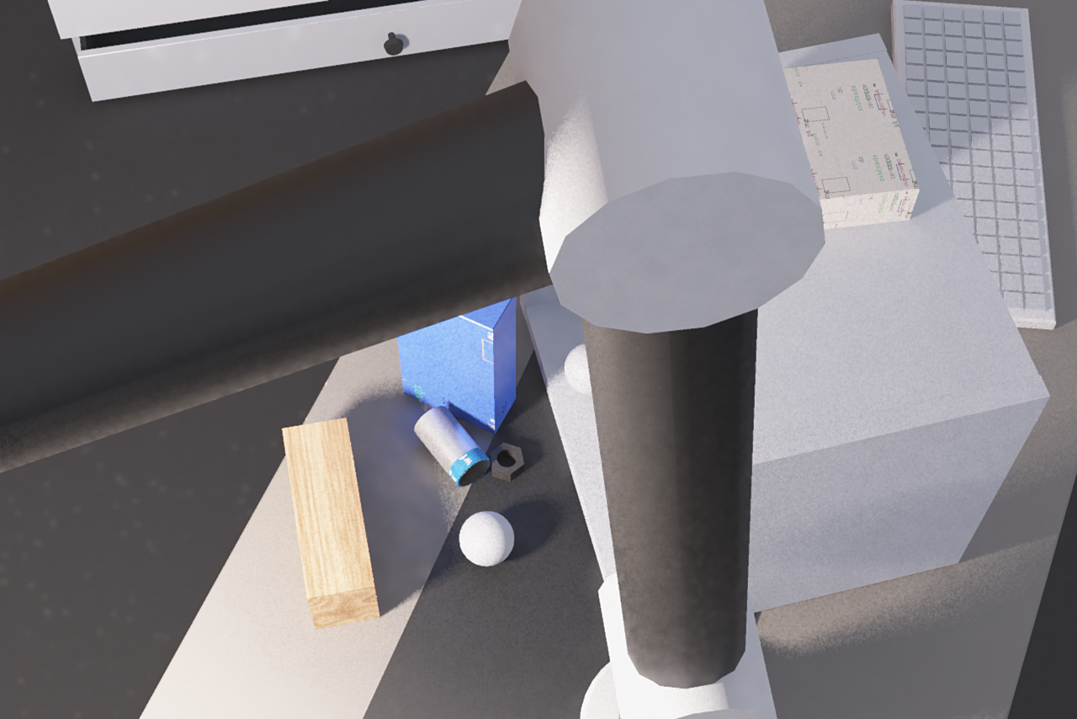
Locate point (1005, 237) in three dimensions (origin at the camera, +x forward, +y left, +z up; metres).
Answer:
(1.494, -0.410, 0.107)

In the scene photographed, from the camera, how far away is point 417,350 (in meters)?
1.347

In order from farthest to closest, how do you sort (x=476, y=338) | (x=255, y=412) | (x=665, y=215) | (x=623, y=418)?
(x=255, y=412), (x=476, y=338), (x=623, y=418), (x=665, y=215)

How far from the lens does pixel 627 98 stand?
23.11 inches

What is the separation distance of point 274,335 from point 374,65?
1.814m

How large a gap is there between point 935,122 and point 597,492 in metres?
0.494

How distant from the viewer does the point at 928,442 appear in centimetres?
113.2

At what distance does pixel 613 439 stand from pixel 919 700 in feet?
1.982

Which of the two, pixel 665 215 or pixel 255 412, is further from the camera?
pixel 255 412

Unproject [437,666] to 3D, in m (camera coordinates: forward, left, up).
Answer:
(1.302, 0.077, -0.235)

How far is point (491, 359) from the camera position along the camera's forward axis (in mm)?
1301

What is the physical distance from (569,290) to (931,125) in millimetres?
1021

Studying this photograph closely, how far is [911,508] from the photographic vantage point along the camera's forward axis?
4.020 ft

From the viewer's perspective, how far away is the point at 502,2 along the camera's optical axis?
2.362m

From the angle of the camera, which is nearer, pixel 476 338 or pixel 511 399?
pixel 476 338

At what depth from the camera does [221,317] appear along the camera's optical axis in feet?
2.141

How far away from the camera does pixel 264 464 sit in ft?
6.862
